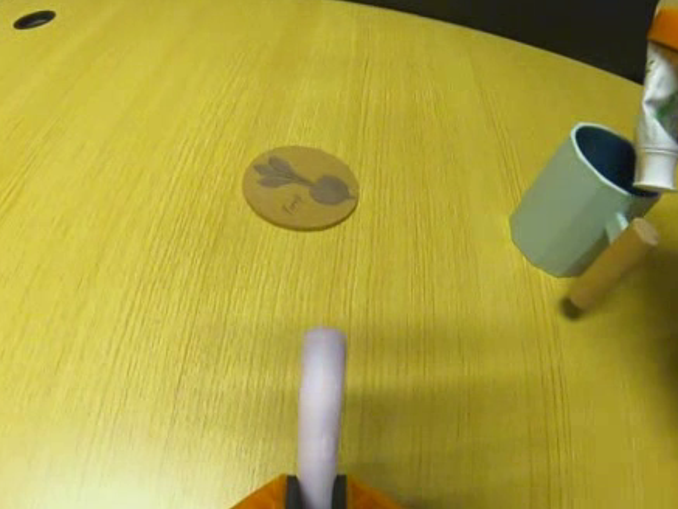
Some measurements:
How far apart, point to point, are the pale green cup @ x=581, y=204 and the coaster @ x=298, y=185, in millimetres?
201 millimetres.
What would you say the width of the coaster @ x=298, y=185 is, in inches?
3 inches.
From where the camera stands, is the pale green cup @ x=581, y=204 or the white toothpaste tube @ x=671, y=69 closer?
The white toothpaste tube.
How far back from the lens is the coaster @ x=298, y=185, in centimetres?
36 centimetres.
